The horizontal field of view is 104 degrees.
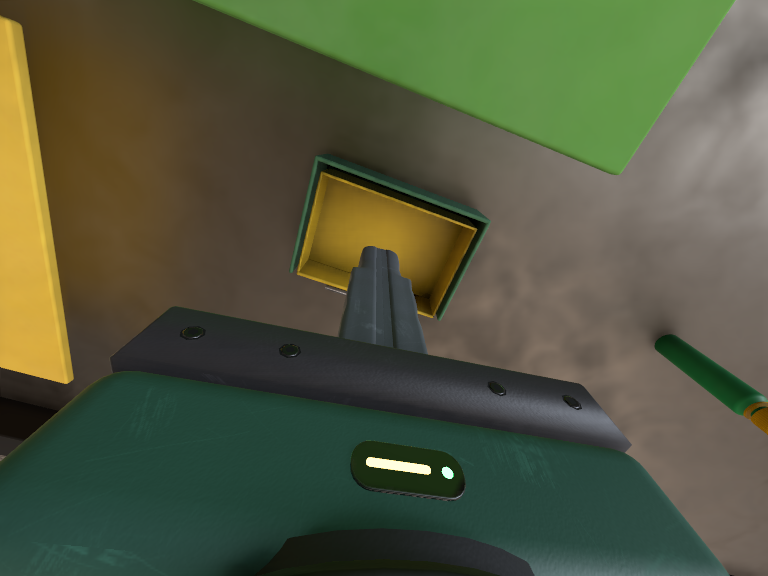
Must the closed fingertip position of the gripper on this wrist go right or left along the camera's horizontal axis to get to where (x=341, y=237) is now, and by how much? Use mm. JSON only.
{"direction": "left", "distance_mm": 32}

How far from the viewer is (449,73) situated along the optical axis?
138mm

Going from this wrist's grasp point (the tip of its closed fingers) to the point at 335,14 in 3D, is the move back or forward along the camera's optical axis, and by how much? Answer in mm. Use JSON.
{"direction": "back", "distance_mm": 55}

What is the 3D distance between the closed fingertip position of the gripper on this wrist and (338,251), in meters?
0.09

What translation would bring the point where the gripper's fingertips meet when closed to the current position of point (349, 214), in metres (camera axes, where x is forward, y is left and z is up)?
(0.062, 0.024, 0.047)

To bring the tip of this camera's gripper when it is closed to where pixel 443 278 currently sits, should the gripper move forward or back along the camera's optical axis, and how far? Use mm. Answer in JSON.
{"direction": "forward", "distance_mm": 71}

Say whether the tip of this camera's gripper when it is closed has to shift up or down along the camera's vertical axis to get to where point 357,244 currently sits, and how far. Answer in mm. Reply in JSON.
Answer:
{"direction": "up", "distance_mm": 24}

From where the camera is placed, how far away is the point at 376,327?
0.10m

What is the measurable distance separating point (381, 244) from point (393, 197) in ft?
0.17

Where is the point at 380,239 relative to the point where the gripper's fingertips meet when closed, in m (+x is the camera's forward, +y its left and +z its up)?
(0.071, -0.002, 0.028)

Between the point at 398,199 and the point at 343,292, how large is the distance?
9.1cm

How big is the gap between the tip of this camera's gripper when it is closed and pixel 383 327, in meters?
0.09

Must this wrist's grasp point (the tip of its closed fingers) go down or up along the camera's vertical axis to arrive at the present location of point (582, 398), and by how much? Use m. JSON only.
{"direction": "down", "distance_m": 0.043}

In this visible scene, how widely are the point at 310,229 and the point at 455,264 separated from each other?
0.382 ft

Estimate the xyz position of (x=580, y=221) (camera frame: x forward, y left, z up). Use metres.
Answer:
(0.250, -0.164, 0.056)

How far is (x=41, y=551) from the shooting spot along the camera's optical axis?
1.28 inches

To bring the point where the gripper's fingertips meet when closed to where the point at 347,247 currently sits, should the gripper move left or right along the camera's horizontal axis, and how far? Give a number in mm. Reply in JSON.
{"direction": "left", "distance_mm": 27}

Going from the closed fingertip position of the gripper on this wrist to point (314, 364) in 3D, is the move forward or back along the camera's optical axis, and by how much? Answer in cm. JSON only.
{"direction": "back", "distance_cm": 12.0}

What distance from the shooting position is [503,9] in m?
0.13

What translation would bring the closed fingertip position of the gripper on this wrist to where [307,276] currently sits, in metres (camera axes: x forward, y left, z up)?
(0.056, 0.057, -0.004)
